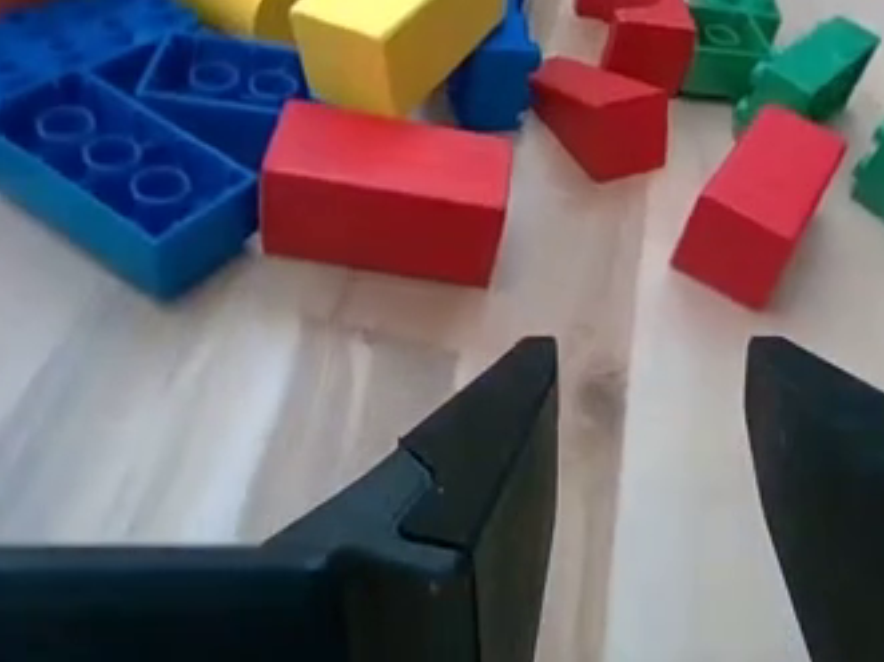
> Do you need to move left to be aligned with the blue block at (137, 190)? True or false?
true
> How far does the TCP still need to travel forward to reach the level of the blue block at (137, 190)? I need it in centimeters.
about 10.0 cm
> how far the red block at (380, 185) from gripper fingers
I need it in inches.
about 4.7 in
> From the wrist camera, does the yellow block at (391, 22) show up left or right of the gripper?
left
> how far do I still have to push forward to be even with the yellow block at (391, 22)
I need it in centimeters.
about 12.6 cm
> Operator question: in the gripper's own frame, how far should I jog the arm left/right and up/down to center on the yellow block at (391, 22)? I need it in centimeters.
left 5.5 cm and up 3.1 cm
